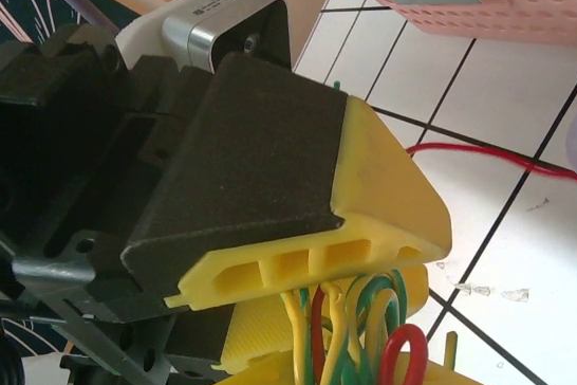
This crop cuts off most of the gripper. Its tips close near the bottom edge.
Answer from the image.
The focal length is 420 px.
Prompt: Please tell me if, in the camera image, the end effector must shift up or down to be aimed at the pink basket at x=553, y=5.
Response: Move the hand up.

Prompt: In which lateral direction, left or right, does the pink basket sit relative to the gripper?
Response: Right.

Prompt: How far is the pink basket in front of your fingers, counting only the direction they point?
Response: Roughly 16.4 cm.

